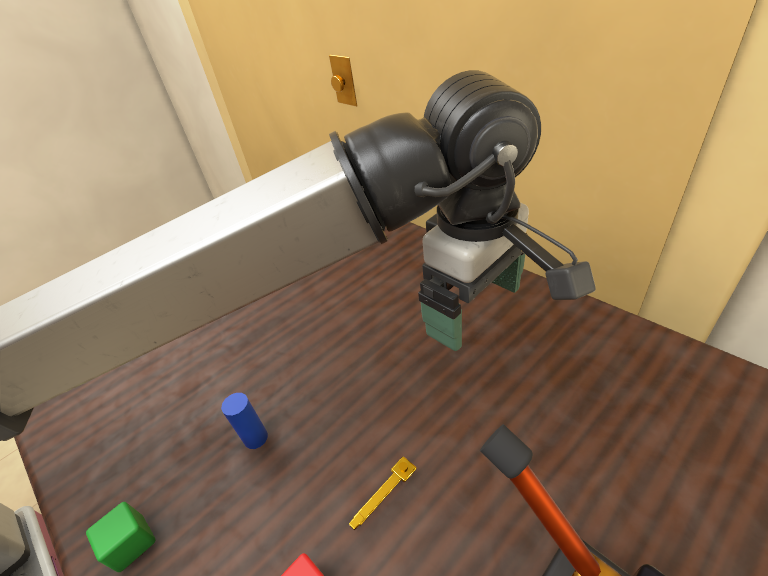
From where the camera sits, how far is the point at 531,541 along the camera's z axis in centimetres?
49.5

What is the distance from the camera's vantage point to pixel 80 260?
2.149m

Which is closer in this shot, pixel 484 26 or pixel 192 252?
pixel 192 252

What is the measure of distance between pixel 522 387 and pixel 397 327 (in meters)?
0.235

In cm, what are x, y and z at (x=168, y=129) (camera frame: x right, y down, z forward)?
(-110.0, -80.9, 219.9)

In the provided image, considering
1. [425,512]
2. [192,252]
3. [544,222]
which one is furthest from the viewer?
[544,222]

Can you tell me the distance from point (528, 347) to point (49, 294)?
0.623 m

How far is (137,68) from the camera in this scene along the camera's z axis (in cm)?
200.1

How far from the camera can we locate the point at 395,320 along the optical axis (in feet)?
2.574

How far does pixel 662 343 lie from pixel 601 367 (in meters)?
0.112

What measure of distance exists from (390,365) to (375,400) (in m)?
0.069

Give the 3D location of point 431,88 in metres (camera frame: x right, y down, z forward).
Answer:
(0.102, -0.430, 0.928)

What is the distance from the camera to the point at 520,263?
0.444 m

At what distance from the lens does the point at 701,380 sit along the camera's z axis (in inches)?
24.38

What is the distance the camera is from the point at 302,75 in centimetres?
121.5

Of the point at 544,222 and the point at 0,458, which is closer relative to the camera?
the point at 544,222

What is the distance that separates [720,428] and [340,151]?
61.0cm

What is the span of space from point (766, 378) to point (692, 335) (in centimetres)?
22.6

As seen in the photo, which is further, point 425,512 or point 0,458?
point 0,458

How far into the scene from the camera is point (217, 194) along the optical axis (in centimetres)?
244.1

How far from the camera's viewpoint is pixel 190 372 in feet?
2.470

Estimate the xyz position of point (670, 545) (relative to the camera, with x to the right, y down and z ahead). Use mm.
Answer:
(316, 284, 476)

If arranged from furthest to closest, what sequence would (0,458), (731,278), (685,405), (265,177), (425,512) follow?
(0,458) > (731,278) > (685,405) > (425,512) > (265,177)
